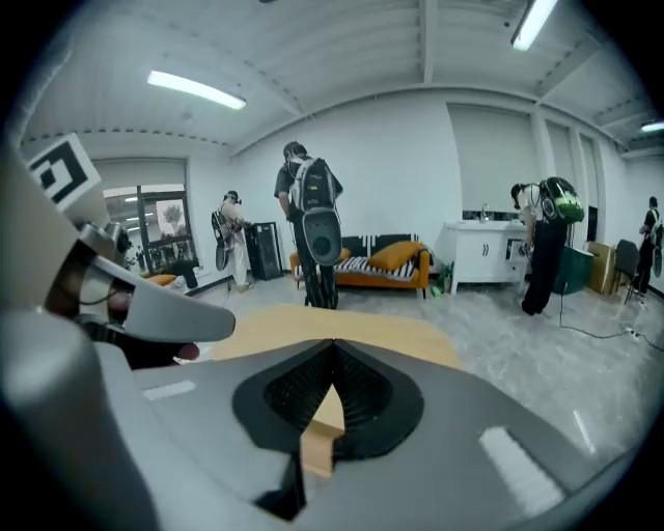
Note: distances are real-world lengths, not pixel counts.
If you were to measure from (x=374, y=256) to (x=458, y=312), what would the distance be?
0.966m

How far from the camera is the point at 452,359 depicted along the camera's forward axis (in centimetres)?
35.4

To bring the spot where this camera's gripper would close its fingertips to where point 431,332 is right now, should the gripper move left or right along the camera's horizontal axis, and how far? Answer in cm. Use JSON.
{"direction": "right", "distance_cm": 35.2}

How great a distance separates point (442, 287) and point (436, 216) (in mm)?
866

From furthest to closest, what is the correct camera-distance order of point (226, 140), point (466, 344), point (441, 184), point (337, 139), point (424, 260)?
point (226, 140) > point (337, 139) > point (441, 184) > point (424, 260) > point (466, 344)

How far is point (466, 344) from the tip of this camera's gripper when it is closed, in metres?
1.256

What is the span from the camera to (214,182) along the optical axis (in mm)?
2355

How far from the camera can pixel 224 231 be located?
1886 millimetres

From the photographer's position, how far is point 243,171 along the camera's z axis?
2.629m

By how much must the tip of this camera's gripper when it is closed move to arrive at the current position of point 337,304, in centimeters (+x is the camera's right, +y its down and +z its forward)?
(3.4, 38.9, 152.2)

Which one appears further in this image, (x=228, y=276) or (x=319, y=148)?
(x=228, y=276)

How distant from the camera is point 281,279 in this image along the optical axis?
2576 mm

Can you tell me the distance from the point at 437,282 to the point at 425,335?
5.049ft

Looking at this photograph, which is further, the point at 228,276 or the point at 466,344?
the point at 228,276

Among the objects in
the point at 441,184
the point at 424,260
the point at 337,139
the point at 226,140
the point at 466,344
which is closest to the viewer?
the point at 466,344

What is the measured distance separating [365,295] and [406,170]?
63.22 inches

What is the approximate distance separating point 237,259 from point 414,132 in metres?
2.944

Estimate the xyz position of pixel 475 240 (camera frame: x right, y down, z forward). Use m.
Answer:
(1.380, -0.226, 1.222)

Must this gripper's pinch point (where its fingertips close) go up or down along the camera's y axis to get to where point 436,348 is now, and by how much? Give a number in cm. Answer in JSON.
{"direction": "down", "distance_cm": 22.0}

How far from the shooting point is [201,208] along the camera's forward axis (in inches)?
87.76

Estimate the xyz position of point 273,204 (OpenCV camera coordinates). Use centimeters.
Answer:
(-109.2, -103.0, 256.0)

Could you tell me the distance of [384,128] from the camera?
1.598 m

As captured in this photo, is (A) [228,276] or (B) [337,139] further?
(A) [228,276]

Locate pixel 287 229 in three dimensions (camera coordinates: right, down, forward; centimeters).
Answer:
(-81.0, -57.1, 257.9)

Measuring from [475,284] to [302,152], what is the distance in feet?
7.731

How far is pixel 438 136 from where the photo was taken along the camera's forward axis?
1.380 meters

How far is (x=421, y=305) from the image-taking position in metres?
1.379
